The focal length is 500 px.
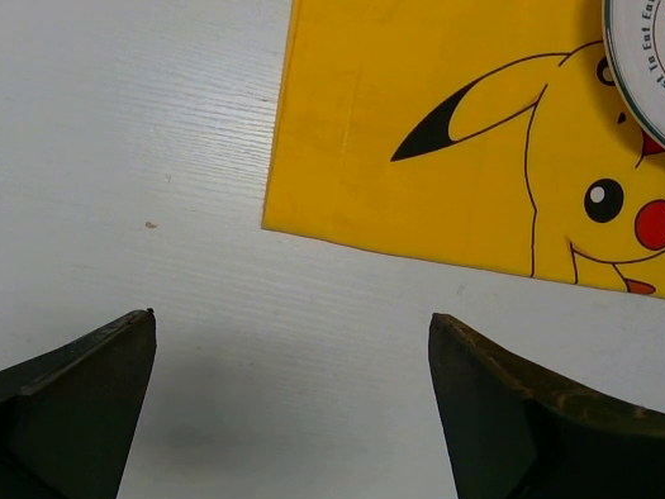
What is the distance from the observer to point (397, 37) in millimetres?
311

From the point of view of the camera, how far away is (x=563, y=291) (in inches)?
13.47

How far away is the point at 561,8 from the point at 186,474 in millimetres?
381

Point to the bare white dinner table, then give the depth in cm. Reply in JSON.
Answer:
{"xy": [101, 150], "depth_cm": 28.4}

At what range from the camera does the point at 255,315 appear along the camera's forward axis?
0.304m

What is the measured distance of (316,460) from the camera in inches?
12.40

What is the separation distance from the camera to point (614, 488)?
59 mm

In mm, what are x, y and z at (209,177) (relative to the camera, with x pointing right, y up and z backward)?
(-74, 43, -296)

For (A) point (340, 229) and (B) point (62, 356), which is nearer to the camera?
(B) point (62, 356)

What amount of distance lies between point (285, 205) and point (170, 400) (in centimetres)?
13.9

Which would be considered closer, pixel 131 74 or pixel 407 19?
pixel 131 74

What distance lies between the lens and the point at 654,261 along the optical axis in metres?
0.352

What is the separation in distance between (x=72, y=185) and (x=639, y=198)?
1.198ft

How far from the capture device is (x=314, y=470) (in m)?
0.315

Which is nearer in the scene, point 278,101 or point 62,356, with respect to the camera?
point 62,356

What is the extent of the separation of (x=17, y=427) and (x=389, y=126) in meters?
0.272

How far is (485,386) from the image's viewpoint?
0.333ft

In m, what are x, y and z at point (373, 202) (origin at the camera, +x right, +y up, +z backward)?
(0.025, 0.029, -0.313)
